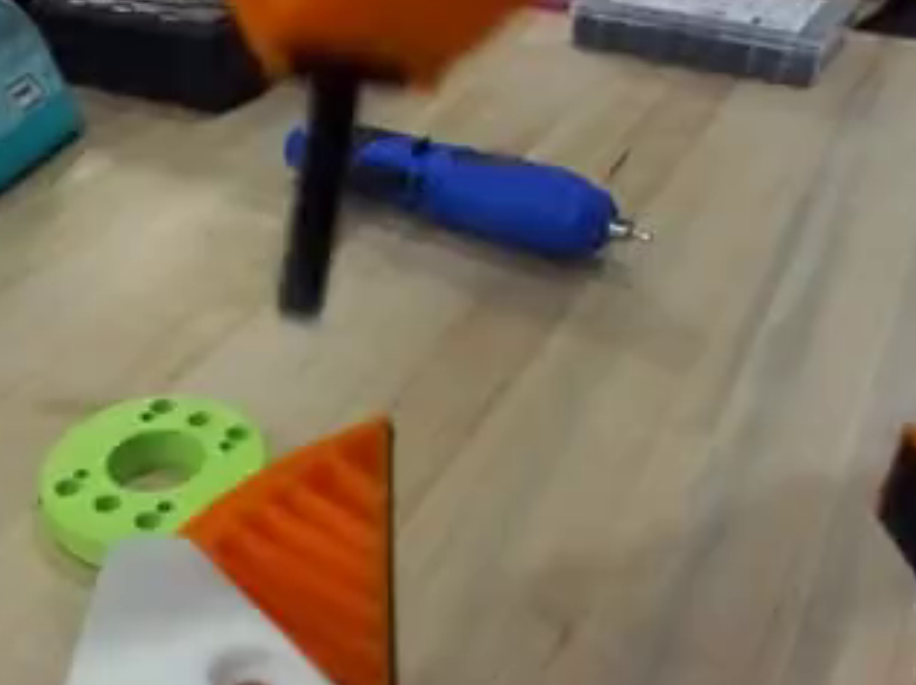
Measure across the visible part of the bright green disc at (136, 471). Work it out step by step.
Physical span ~ 8.9 cm
Endpoints: (44, 518), (247, 416)
Span in the image = sqrt((247 - 44)**2 + (518 - 416)**2) = 227 px
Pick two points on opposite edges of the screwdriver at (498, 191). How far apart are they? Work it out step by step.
Physical span ~ 4.5 cm
Endpoints: (488, 241), (506, 158)
Span in the image = sqrt((506 - 488)**2 + (241 - 158)**2) = 85 px
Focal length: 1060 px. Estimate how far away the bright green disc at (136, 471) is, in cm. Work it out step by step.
Distance from the camera = focal length * physical span / span in the image = 1060 * 8.9 / 227 = 41.6 cm
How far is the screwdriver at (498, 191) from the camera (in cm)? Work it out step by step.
Distance from the camera = focal length * physical span / span in the image = 1060 * 4.5 / 85 = 56.1 cm
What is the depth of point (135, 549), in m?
0.158
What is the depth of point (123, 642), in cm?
14.1
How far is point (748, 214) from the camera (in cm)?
62.0
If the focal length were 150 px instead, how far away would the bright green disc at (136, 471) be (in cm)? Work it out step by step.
Distance from the camera = focal length * physical span / span in the image = 150 * 8.9 / 227 = 5.9 cm
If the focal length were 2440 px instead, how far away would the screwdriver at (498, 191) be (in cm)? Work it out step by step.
Distance from the camera = focal length * physical span / span in the image = 2440 * 4.5 / 85 = 129.2 cm
